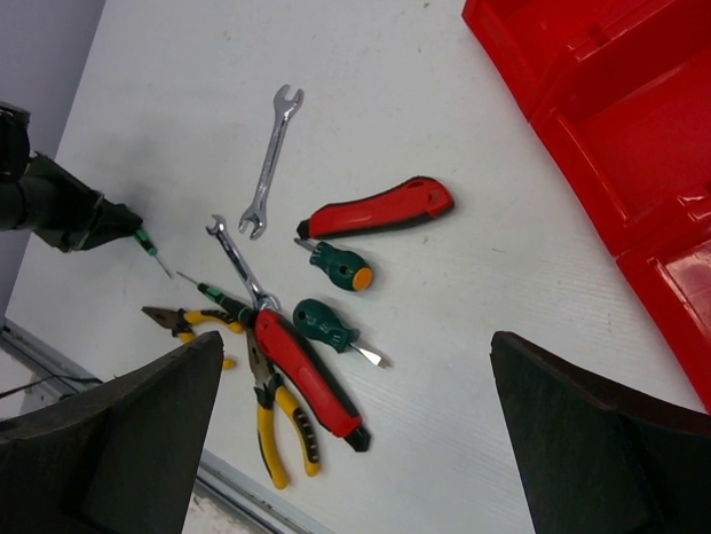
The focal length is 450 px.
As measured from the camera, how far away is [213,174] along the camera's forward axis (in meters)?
0.524

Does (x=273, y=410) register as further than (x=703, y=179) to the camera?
Yes

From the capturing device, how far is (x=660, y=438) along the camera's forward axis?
0.065 m

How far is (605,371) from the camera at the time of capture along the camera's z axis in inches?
12.15

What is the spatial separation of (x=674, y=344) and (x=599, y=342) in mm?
49

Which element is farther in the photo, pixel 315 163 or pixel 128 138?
pixel 128 138

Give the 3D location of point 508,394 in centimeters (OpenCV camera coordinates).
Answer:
(4.5, 3.8, 13.2)

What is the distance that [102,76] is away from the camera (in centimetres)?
67.3

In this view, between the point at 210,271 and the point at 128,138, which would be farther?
the point at 128,138

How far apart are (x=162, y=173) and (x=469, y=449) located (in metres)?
0.477

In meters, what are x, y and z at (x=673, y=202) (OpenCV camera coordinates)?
(0.175, -0.036, 0.244)

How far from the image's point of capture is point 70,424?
76mm

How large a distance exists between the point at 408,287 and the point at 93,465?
1.063 ft

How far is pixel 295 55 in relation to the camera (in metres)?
0.497

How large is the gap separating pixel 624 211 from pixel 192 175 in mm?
454

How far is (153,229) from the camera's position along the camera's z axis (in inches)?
21.96

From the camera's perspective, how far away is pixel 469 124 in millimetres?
387

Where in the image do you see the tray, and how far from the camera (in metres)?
(585,75), 0.289 metres
